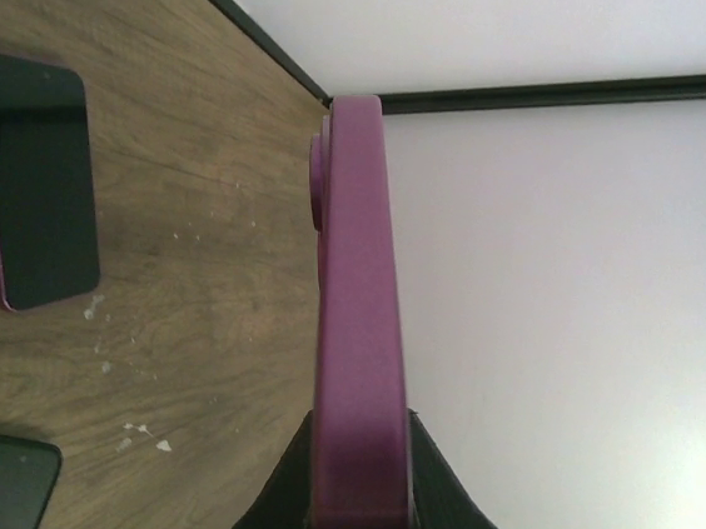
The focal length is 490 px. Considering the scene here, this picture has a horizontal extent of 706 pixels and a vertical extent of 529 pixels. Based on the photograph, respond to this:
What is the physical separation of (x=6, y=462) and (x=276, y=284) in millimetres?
376

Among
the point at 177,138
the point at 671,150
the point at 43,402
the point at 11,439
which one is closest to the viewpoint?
the point at 11,439

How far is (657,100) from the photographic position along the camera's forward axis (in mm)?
734

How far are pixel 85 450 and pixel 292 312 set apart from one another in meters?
0.358

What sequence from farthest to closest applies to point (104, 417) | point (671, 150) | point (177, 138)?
point (671, 150), point (177, 138), point (104, 417)

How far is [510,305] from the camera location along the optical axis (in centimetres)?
79.2

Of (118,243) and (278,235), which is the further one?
(278,235)

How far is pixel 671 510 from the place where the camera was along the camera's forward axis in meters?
0.718

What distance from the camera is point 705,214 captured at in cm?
71.3

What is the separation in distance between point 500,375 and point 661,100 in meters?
0.493

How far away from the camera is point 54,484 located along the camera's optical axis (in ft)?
1.002

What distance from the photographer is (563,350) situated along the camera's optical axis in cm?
76.7

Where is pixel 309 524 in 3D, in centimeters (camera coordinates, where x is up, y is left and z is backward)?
(-3.1, 0.5, -5.8)

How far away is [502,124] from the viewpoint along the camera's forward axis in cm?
80.0

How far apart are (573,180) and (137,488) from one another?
0.714 metres

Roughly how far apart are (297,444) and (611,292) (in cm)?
78.6

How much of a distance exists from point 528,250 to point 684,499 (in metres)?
0.428

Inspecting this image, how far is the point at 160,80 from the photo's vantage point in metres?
0.406

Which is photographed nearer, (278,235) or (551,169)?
(278,235)

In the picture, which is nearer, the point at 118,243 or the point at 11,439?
the point at 11,439

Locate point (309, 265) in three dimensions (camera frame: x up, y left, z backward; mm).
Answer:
(-2, 64, -737)

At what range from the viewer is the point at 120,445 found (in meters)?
0.375

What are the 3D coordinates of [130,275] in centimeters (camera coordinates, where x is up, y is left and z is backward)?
(-0.9, 17.2, -38.1)
